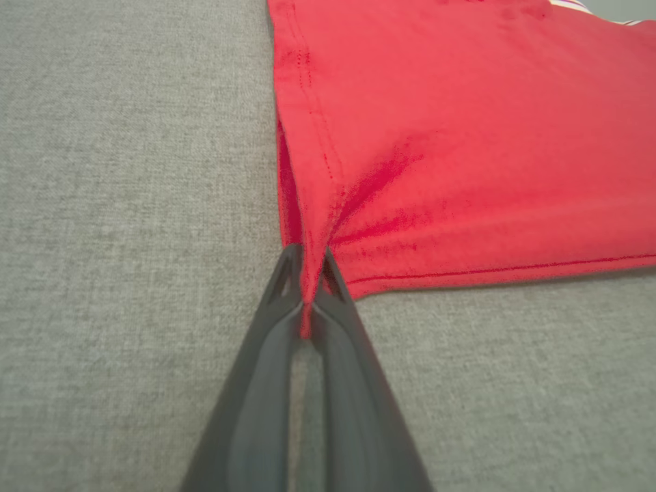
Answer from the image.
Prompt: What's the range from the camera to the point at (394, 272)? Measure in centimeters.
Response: The distance from the camera to the point at (394, 272) is 11.0 centimeters.

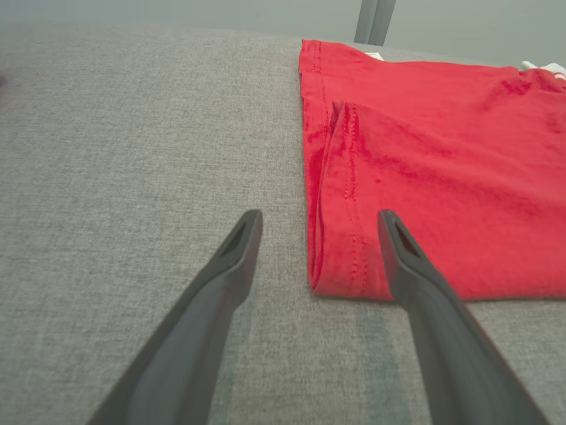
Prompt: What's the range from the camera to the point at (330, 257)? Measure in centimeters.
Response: The distance from the camera to the point at (330, 257) is 11.0 centimeters.

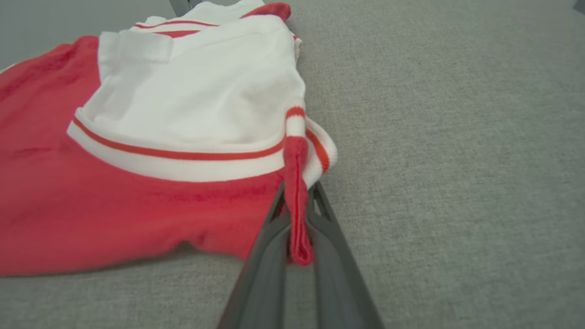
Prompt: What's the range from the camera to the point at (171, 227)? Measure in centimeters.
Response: The distance from the camera to the point at (171, 227) is 10.8 centimeters.

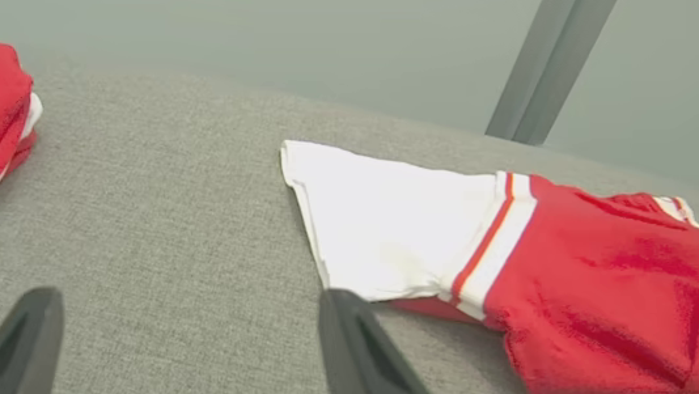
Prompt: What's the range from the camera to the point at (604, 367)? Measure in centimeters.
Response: The distance from the camera to the point at (604, 367) is 24.6 centimeters.

